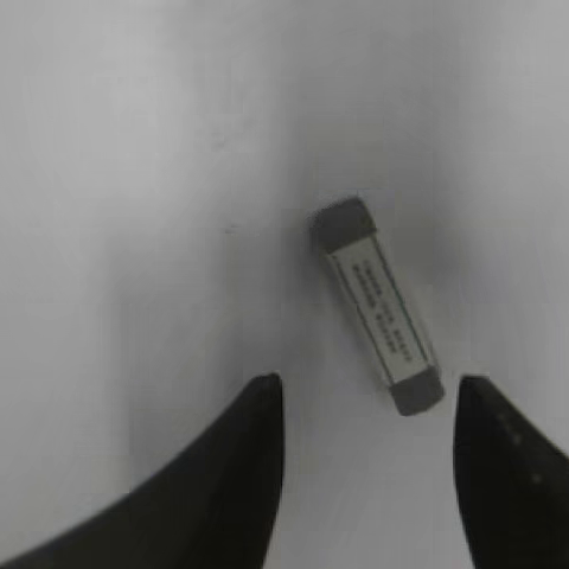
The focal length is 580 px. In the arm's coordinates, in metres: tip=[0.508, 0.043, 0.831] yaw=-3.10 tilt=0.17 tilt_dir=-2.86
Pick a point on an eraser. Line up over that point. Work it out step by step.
Eraser: at (345, 231)
Going straight down, the gripper lands at: (336, 323)
Error right in the image ≈ 0.002 m
Error up in the image ≈ 0.030 m
Image right, in the arm's axes = (cos(yaw), sin(yaw)) = (cos(-3.10), sin(-3.10)) = (-0.999, -0.042)
Image up, in the arm's axes = (-sin(yaw), cos(yaw)) = (0.042, -0.999)
Move = error right × image right + error up × image up = 0.002 × (-0.999, -0.042) + 0.030 × (0.042, -0.999) = (-0.001, -0.030) m
Goal = tip + move = (0.508, 0.043) + (-0.001, -0.030) = (0.507, 0.013) m
Length of the move = √((-0.001)² + (-0.030)²) = 0.030 m
Lined up to begin with (within 0.02 m)? 0.030 ≥ 0.02, so no
